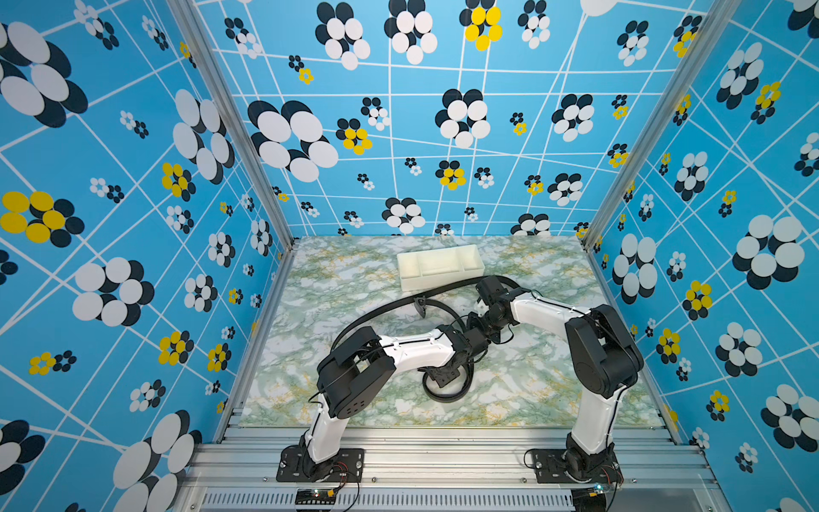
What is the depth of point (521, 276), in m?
1.12
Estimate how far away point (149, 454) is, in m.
0.64
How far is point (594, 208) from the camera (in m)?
1.15
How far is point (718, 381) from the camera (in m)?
0.73
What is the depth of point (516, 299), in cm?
70.3
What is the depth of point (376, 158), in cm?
100.3
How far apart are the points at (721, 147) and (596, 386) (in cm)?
64.9
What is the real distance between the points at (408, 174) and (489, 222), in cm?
37.4
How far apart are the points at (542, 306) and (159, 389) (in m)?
0.82
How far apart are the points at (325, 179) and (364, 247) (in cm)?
28.9
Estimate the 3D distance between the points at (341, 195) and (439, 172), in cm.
35.2
